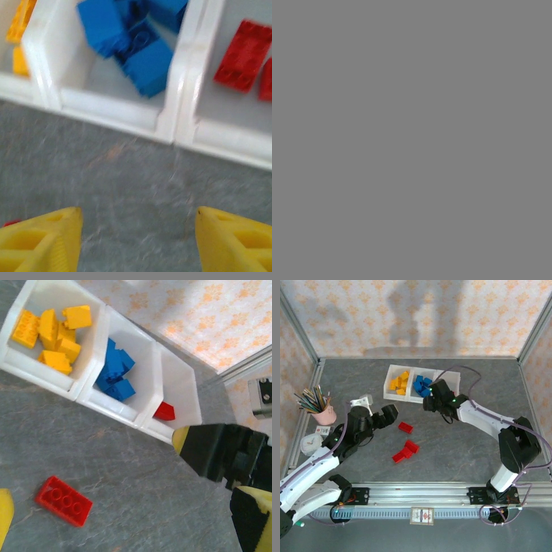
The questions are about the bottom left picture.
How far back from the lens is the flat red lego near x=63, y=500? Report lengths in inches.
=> 10.5 in
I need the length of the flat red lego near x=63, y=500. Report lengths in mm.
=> 69 mm
